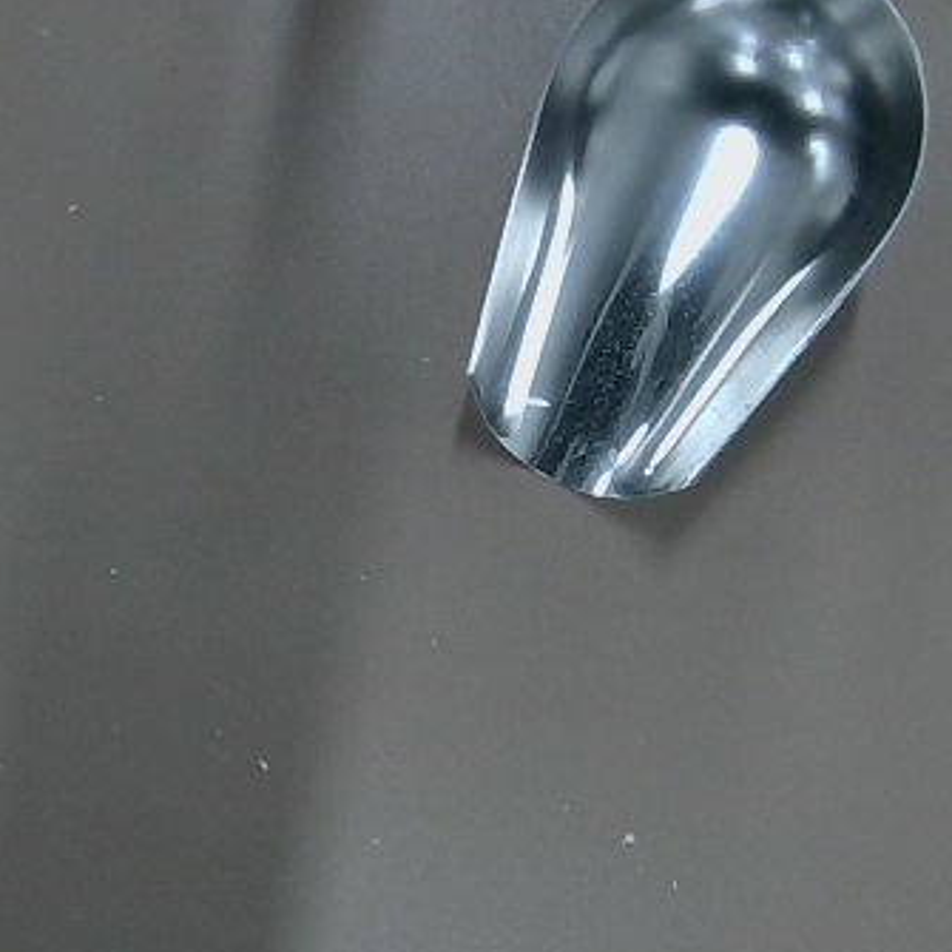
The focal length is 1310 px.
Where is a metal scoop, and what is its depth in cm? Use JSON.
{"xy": [720, 169], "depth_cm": 34.8}
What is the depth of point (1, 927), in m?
0.362
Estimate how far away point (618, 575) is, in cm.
37.0
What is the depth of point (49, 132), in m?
0.377
